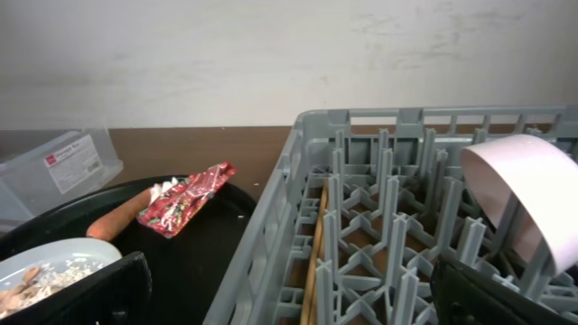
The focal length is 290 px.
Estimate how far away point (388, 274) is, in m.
0.25
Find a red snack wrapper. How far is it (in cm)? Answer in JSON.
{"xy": [167, 215], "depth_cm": 36.7}
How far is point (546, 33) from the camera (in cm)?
47.4
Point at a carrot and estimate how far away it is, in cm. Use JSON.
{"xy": [111, 224], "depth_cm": 36.0}
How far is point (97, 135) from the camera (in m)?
0.48
